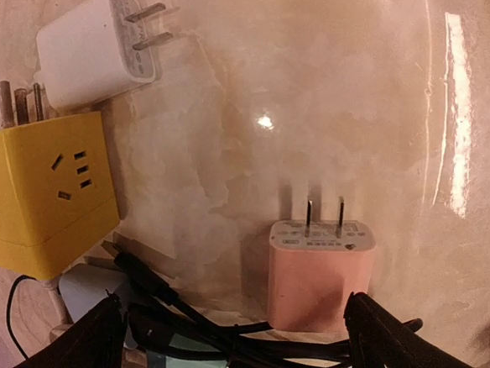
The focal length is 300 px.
Euclidean distance to the pink charger from fingertips (centimeters)	3.7
